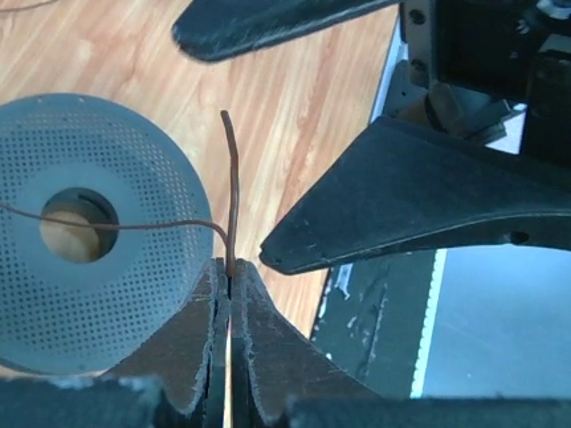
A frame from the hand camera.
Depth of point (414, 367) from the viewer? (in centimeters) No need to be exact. about 57 cm
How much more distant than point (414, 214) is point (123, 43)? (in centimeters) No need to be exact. about 33 cm
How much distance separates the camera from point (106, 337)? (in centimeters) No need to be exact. about 37 cm
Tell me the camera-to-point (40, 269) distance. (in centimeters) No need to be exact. about 36 cm
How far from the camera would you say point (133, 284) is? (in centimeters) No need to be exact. about 39 cm
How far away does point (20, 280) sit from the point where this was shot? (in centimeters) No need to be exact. about 35 cm
